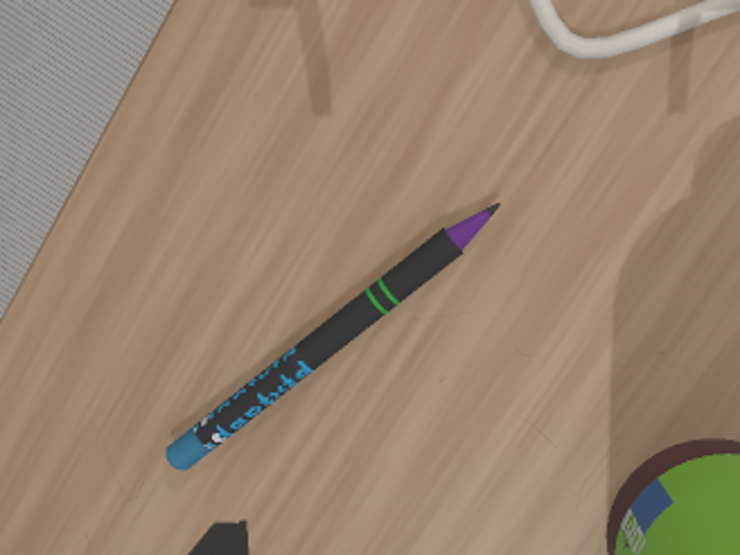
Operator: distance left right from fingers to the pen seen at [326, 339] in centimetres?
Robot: Left: 5.6 cm.
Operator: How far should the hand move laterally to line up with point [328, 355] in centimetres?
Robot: Left: 5.6 cm.
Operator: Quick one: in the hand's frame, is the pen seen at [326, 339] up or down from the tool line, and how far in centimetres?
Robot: Up: 0.9 cm.
